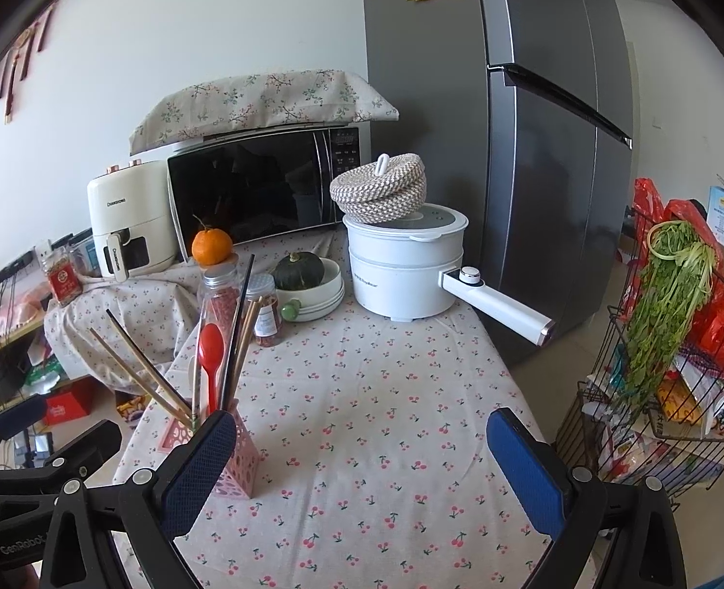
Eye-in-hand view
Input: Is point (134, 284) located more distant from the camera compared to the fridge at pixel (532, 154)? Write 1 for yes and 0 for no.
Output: 1
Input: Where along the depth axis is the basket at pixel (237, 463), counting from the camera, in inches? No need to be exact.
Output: 10 in
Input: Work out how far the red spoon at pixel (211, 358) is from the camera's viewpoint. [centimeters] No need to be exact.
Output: 25 cm
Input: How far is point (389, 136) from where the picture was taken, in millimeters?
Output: 851 mm
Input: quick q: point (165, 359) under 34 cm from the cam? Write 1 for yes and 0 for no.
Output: 0
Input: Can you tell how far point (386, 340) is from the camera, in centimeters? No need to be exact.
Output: 52 cm
